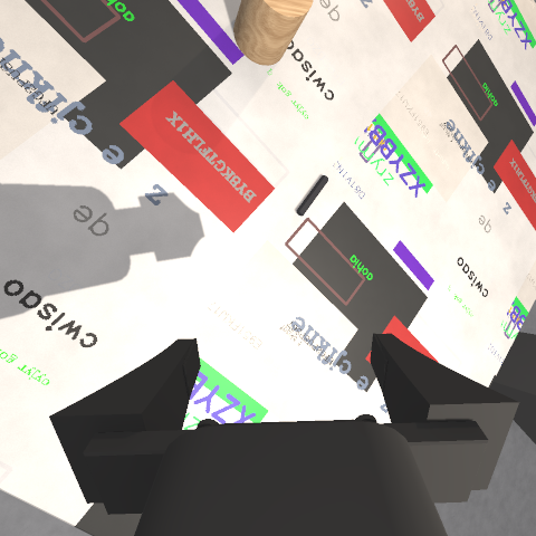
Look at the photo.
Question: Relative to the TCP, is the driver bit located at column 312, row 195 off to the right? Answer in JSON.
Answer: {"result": true}

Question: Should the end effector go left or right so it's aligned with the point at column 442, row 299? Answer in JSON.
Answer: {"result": "right"}

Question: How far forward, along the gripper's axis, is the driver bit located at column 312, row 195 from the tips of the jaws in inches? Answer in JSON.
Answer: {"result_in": 8.1}

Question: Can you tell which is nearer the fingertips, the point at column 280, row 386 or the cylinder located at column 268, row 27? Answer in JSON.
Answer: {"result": "point at column 280, row 386"}

